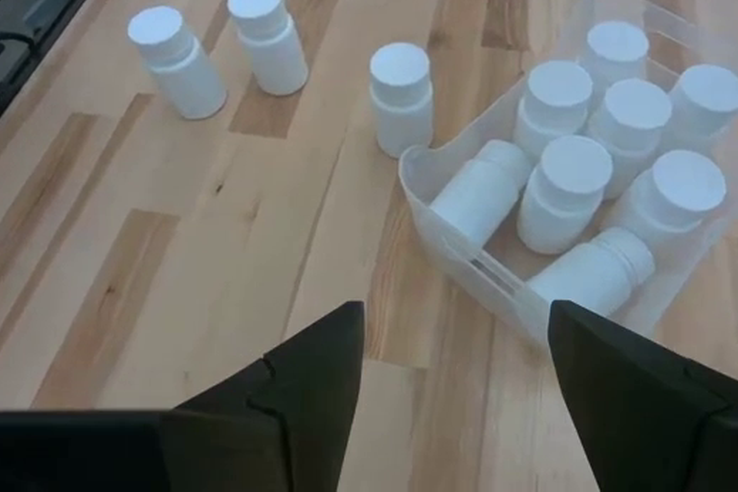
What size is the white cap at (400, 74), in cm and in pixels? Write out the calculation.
Actual size ≈ 3.9 cm
Edges: (400, 43), (400, 105)
Size in pixels = 105 − 43 = 62 px
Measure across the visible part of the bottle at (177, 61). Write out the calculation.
Actual size ≈ 3.6 cm
Edges: (154, 76), (200, 48)
Size in pixels = √((200 − 154)² + (76 − 48)²) = 54 px
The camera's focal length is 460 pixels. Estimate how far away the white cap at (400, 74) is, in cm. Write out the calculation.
Distance from the camera = focal length × actual size / size in pixels = 460 × 3.9 / 62 = 28.9 cm
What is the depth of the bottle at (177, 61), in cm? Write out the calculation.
Distance from the camera = focal length × actual size / size in pixels = 460 × 3.6 / 54 = 30.7 cm
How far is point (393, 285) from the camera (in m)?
0.29
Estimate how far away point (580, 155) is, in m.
0.23
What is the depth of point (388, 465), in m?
0.24
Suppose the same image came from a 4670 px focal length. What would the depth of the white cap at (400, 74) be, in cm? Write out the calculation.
Distance from the camera = focal length × actual size / size in pixels = 4670 × 3.9 / 62 = 293.8 cm
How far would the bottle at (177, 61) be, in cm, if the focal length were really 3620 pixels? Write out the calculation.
Distance from the camera = focal length × actual size / size in pixels = 3620 × 3.6 / 54 = 241.3 cm
